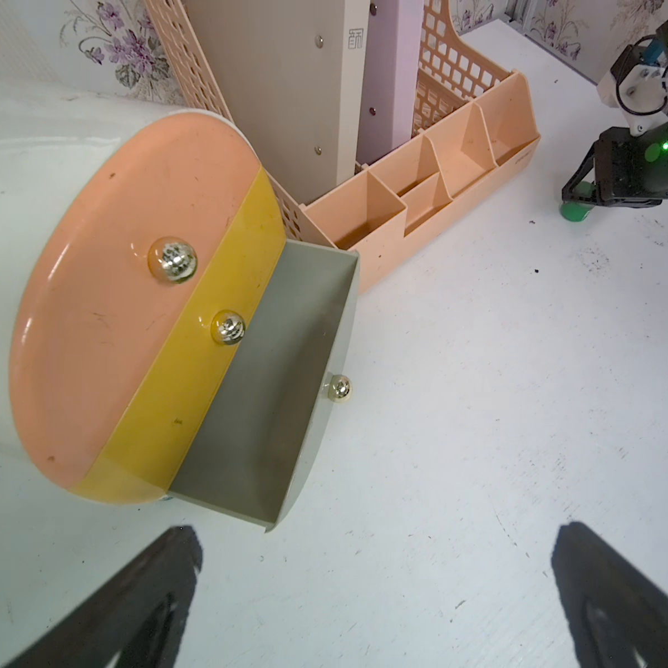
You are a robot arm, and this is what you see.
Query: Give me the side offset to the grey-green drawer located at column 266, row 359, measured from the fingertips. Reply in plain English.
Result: Lining my fingers up with the grey-green drawer located at column 266, row 359 takes a sideways move of 3.5 inches to the left.
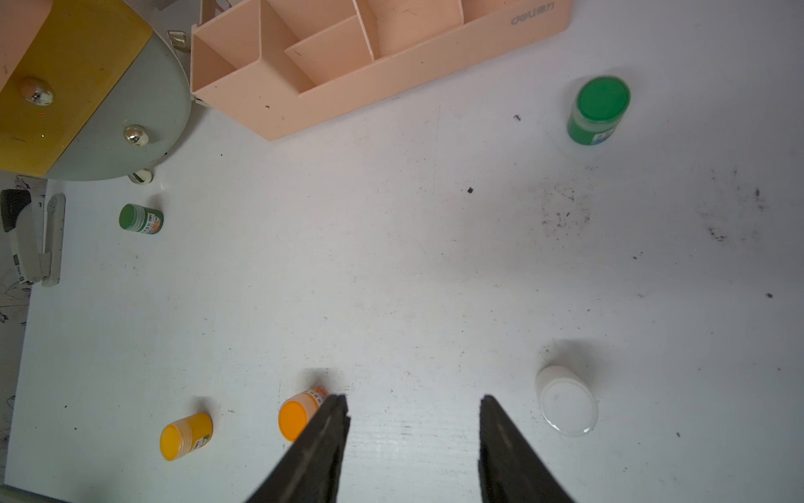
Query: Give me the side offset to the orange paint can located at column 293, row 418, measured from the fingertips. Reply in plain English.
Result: Lining my fingers up with the orange paint can located at column 293, row 418 takes a sideways move of 3.8 inches to the left.
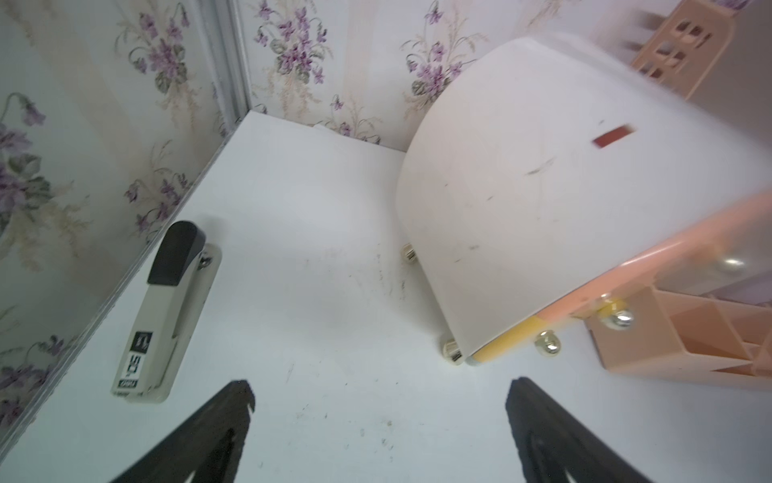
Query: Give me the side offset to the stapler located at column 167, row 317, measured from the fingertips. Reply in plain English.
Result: Lining my fingers up with the stapler located at column 167, row 317 takes a sideways move of 7.4 inches to the left.
